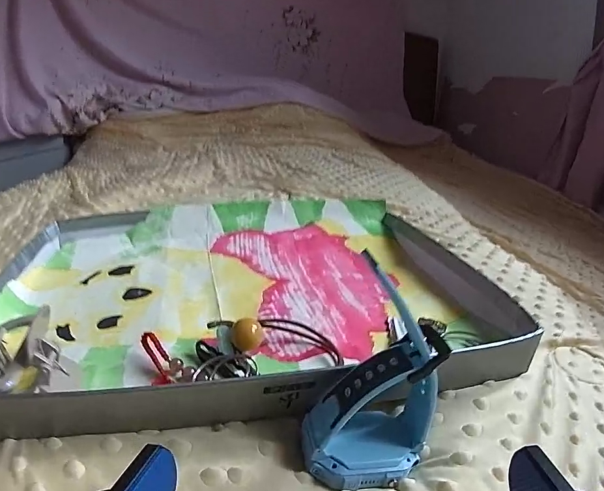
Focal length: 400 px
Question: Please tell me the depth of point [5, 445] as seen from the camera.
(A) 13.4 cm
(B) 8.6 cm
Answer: (A) 13.4 cm

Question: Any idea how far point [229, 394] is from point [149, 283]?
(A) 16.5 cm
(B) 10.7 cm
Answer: (A) 16.5 cm

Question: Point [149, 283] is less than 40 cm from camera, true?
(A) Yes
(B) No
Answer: (A) Yes

